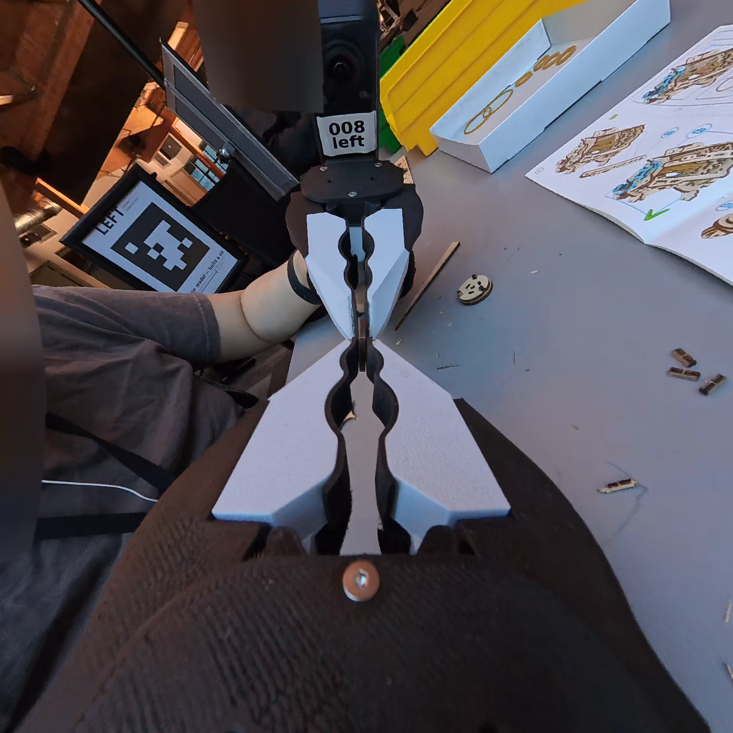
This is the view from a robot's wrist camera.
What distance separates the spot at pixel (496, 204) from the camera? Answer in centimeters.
about 28.7 centimeters

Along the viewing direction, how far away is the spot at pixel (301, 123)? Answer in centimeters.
about 75.3 centimeters

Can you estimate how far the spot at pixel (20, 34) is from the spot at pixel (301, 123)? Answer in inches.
about 220.1 inches

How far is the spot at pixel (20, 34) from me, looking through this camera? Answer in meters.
about 3.467 meters

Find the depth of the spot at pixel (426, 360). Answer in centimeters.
about 23.5 centimeters

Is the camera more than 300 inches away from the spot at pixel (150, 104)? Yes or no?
no

